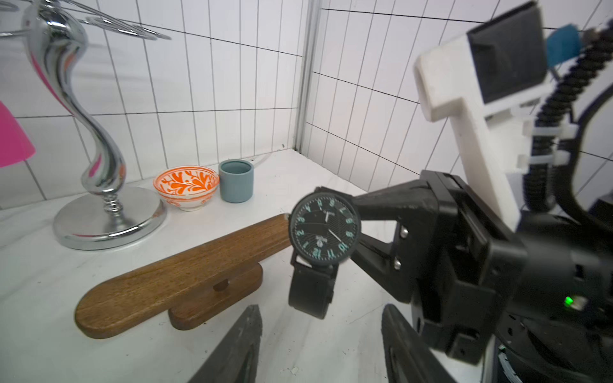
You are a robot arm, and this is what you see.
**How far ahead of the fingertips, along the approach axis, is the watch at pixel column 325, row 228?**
1.2 inches from the fingertips.

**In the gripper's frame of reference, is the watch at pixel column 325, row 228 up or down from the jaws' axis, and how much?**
It's 0.9 inches up.

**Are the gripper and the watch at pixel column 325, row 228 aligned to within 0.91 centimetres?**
No

